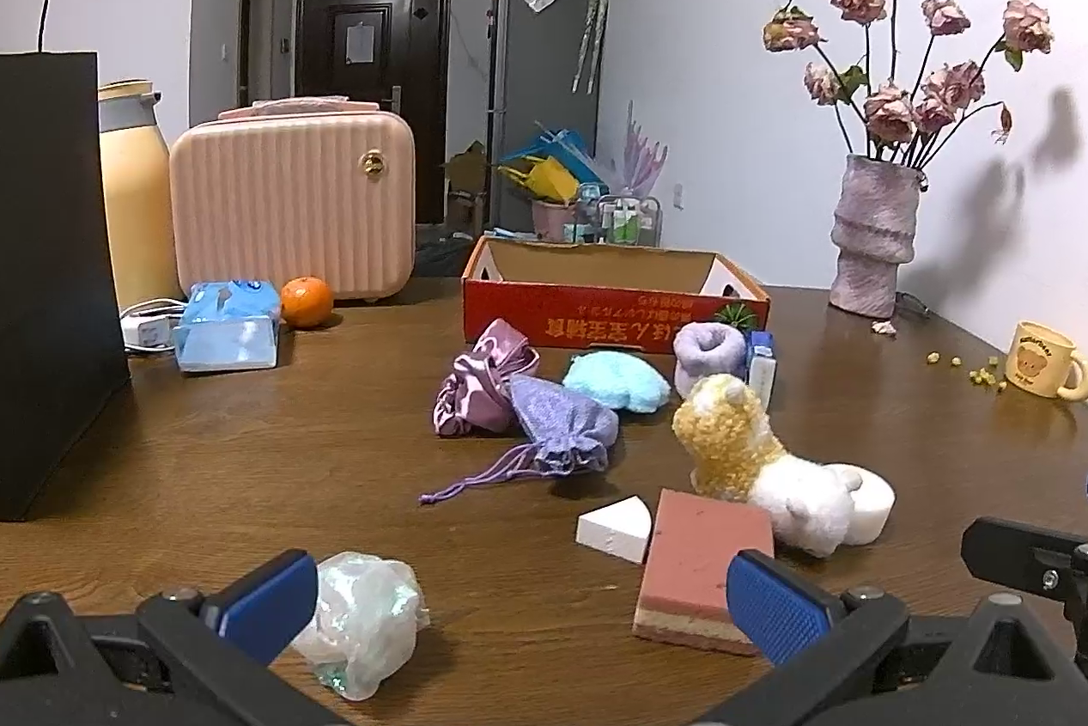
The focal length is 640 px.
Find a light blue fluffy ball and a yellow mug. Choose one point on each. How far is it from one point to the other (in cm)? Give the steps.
Light blue fluffy ball: pixel (620, 380), depth ≈ 52.9 cm
Yellow mug: pixel (1040, 364), depth ≈ 62.9 cm
Difference in the image plane ≈ 58.6 cm
Depth difference = 62.9 − 52.9 = 10.0 cm
Straight-line distance = √(difference in the image plane² + depth difference²) = √(58.6² + 10.0²) = 59.4 cm
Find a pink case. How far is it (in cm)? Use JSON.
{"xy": [281, 190], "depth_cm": 69.1}
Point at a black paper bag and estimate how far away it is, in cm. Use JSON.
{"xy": [0, 151], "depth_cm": 30.8}
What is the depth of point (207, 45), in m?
2.482
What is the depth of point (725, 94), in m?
1.749
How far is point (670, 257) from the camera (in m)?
0.847
